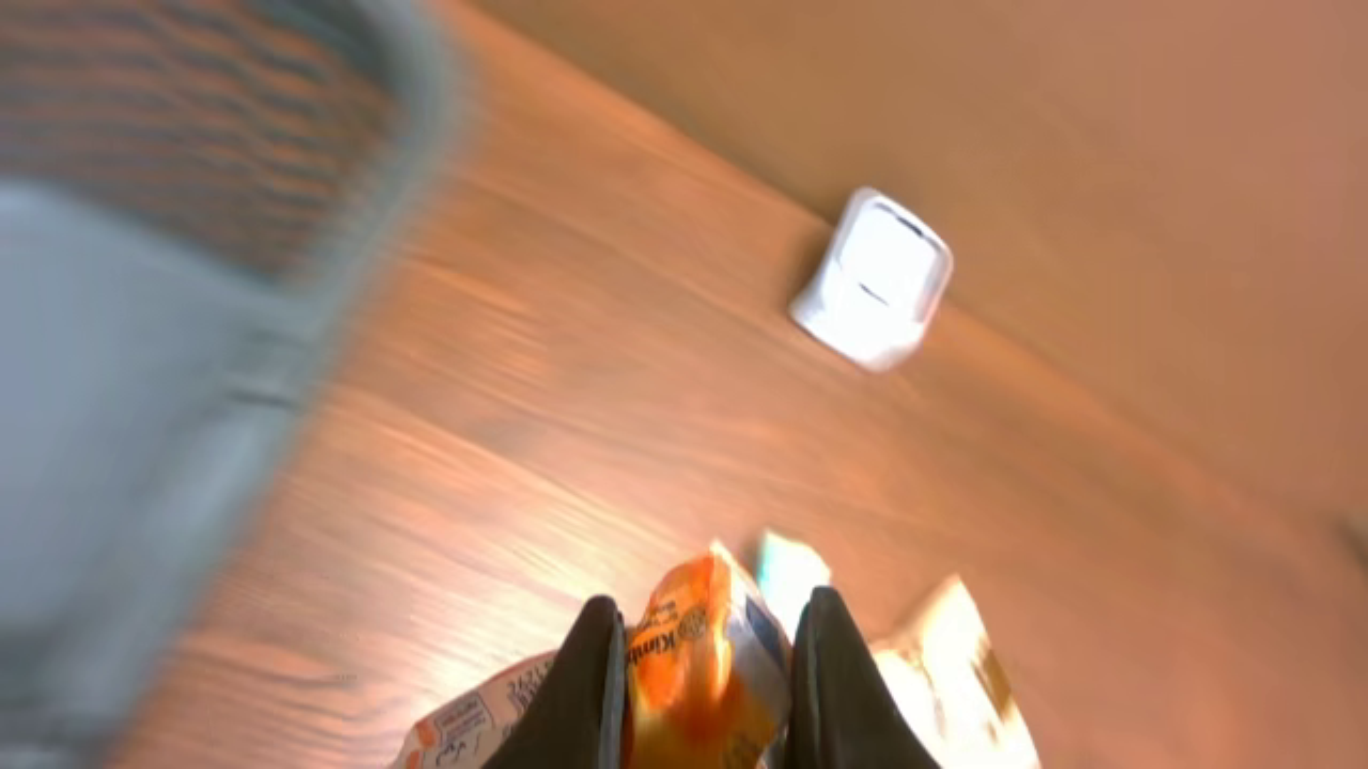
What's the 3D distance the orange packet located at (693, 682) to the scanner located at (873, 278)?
Roughly 59.3 cm in a straight line.
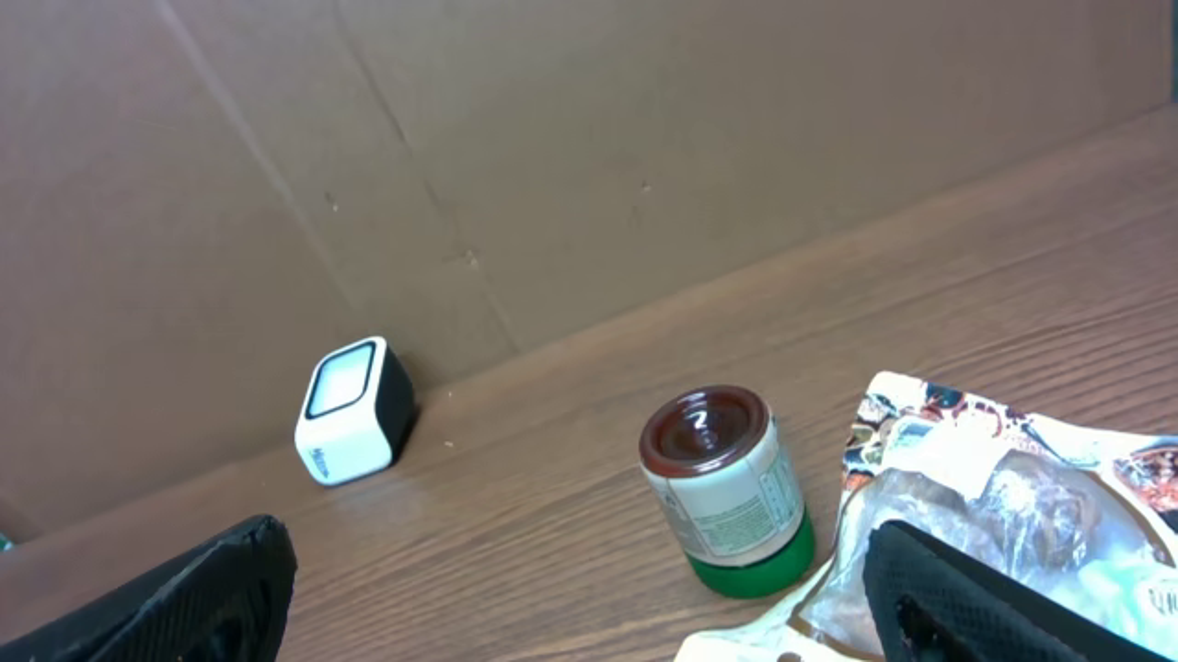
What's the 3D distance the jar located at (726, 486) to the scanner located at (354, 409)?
Roughly 39.5 cm in a straight line.
